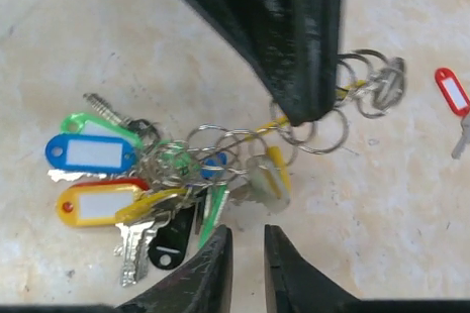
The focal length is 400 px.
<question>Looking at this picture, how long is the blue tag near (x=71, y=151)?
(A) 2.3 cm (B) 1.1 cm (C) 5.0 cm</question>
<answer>C</answer>
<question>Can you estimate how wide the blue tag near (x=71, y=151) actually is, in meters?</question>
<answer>0.022 m</answer>
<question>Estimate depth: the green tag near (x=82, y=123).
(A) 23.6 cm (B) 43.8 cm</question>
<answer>A</answer>
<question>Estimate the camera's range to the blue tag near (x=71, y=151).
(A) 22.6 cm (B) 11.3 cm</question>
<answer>A</answer>
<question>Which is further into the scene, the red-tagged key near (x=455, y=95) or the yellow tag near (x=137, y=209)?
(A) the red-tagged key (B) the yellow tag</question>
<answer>A</answer>
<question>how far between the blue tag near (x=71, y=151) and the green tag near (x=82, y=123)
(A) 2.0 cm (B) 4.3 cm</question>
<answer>A</answer>
